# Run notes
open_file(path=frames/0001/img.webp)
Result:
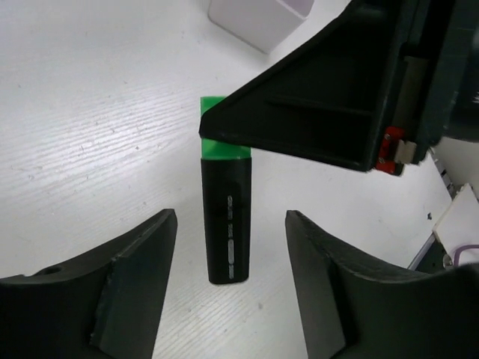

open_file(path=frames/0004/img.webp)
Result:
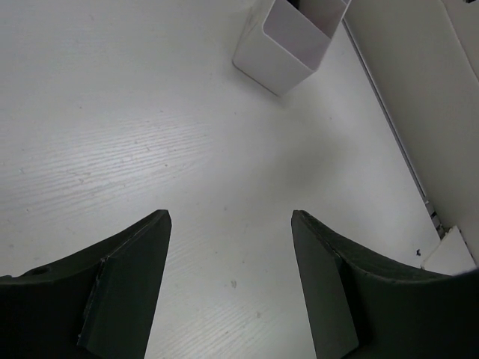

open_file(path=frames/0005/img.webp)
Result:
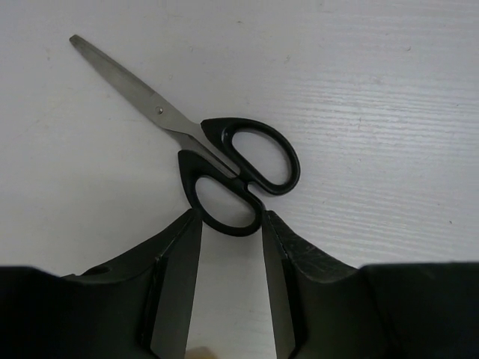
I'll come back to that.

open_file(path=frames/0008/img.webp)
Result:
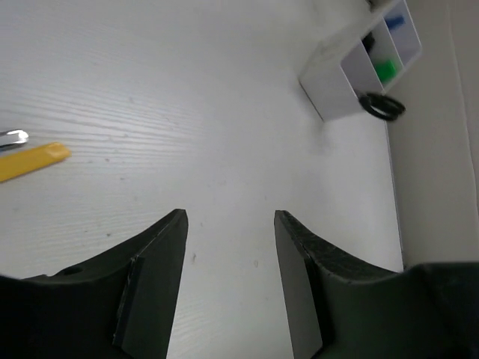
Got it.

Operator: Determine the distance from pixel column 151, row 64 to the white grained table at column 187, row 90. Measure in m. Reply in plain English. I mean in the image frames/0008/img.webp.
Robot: Measured point to point, pixel column 151, row 64 and the white grained table at column 187, row 90 are 0.05 meters apart.
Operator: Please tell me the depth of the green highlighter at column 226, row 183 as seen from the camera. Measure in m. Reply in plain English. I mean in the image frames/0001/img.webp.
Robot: The distance from the camera to the green highlighter at column 226, row 183 comes out to 0.15 meters.
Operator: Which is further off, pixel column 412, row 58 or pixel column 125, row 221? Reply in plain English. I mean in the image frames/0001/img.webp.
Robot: When pixel column 412, row 58 and pixel column 125, row 221 are compared by camera distance, the farther is pixel column 125, row 221.
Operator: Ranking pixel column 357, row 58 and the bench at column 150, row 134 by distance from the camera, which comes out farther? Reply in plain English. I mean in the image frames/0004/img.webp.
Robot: When pixel column 357, row 58 and the bench at column 150, row 134 are compared by camera distance, the farther is pixel column 357, row 58.
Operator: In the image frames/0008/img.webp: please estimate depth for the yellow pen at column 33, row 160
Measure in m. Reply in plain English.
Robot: From the lens, the yellow pen at column 33, row 160 is about 0.21 meters away.
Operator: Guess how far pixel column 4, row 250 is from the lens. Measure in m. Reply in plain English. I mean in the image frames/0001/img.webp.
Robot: In camera coordinates, pixel column 4, row 250 has a depth of 0.20 meters.
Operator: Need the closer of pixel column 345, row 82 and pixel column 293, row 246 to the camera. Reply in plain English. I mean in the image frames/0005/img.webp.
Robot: Of pixel column 293, row 246 and pixel column 345, row 82, the one nearer the lens is pixel column 293, row 246.
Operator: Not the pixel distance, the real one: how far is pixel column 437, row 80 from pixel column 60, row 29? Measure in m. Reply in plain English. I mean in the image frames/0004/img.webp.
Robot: The estimated distance from pixel column 60, row 29 to pixel column 437, row 80 is 0.64 meters.
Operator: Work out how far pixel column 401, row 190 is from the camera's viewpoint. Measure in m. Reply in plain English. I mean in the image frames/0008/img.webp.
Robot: The distance from the camera to pixel column 401, row 190 is 0.73 meters.
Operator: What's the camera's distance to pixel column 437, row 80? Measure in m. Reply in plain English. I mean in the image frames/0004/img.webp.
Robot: The estimated depth of pixel column 437, row 80 from the camera is 0.57 meters.
